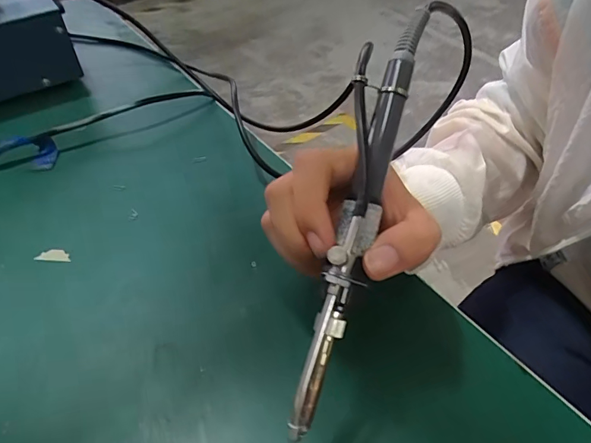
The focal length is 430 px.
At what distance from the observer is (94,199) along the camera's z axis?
0.319m

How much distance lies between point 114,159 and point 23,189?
6.9 centimetres

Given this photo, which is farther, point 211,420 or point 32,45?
point 32,45

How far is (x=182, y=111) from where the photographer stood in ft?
1.257

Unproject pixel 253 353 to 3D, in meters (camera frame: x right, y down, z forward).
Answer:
(-0.024, 0.075, 0.244)

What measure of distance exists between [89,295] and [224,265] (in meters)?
0.085

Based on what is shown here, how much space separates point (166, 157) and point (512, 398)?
0.294 meters

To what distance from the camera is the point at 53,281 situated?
27.2cm

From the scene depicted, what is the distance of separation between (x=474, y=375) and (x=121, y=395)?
191 mm

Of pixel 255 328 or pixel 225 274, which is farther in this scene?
pixel 225 274

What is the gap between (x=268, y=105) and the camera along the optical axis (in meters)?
1.515

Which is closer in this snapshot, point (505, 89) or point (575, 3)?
point (575, 3)

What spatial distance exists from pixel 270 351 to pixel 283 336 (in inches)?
0.48

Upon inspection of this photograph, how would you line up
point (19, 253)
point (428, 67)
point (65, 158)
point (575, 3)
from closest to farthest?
point (575, 3)
point (19, 253)
point (65, 158)
point (428, 67)

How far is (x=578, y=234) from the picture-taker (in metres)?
0.297

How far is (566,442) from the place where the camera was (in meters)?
0.217

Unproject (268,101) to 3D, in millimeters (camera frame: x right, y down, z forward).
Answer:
(-94, -419, 1515)

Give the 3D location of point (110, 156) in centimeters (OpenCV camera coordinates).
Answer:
(-15.0, -5.2, 34.8)

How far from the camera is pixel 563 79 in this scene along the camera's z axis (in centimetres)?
27.2

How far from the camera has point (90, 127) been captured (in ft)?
1.148

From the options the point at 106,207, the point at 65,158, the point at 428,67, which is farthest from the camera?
the point at 428,67

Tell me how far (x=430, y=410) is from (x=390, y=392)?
0.90 inches

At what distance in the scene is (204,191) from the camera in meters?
0.318
